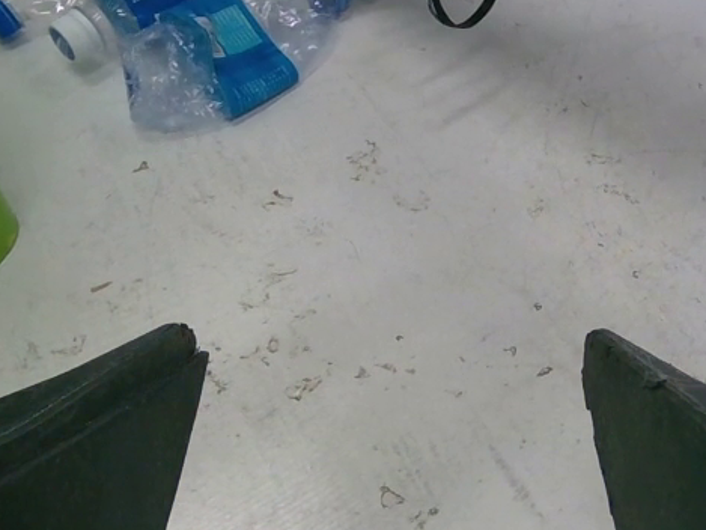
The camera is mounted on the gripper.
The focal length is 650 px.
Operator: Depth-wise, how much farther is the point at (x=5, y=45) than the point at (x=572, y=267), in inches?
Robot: 2.8 inches
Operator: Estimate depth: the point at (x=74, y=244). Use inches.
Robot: 16.7 inches
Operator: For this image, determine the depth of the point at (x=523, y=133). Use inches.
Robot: 19.3 inches
